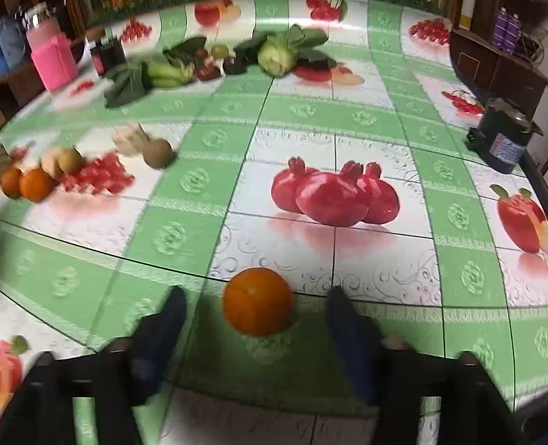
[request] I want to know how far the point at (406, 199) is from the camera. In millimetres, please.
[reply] 177 millimetres
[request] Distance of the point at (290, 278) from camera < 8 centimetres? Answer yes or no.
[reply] no
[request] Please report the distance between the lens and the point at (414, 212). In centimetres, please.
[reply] 17 centimetres
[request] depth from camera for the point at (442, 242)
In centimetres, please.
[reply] 16 centimetres
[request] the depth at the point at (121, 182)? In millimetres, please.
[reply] 189 millimetres
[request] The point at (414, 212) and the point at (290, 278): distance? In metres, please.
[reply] 0.10 metres
